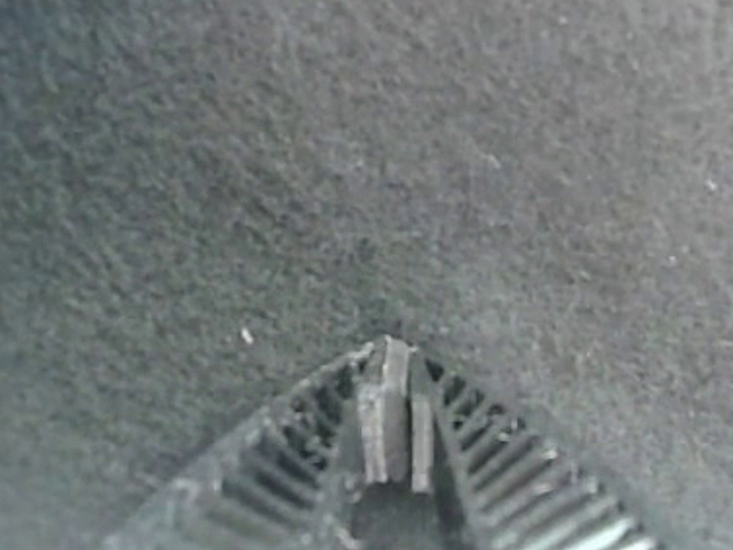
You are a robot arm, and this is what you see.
Query: Tell me the distance from the camera to the spot at pixel (492, 465).
[1] 0.058 m [2] 0.100 m
Result: 2
Query: depth of the spot at pixel (304, 286)
[1] 0.082 m [2] 0.052 m [3] 0.127 m [4] 0.198 m
Result: 3
Query: the depth at the spot at pixel (708, 26)?
[1] 0.116 m [2] 0.232 m
Result: 1
Query: So how far away from us is the spot at pixel (671, 197) in this picture?
[1] 0.121 m [2] 0.436 m [3] 0.230 m
Result: 1
Query: what depth is the spot at pixel (572, 304) at
[1] 0.245 m [2] 0.945 m [3] 0.125 m [4] 0.482 m
Result: 3
Query: I'm checking: the spot at pixel (531, 329) further than 0.08 m from the camera?
[1] No [2] Yes
Result: 2
